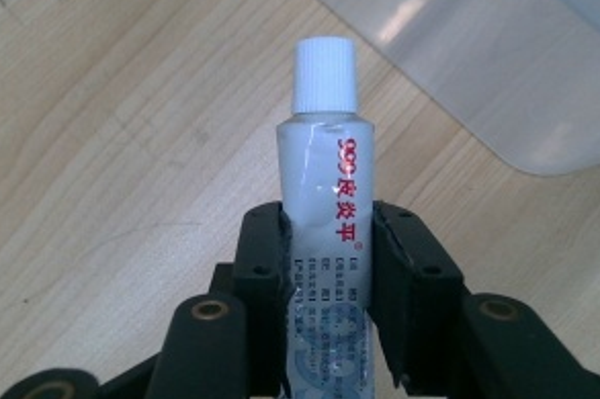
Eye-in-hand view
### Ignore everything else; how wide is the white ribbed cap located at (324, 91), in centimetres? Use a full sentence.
Width-wise, the white ribbed cap located at (324, 91) comes in at 1.3 cm.

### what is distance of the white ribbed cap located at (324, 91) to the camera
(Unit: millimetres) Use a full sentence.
Seen from the camera, the white ribbed cap located at (324, 91) lies at a depth of 93 mm.

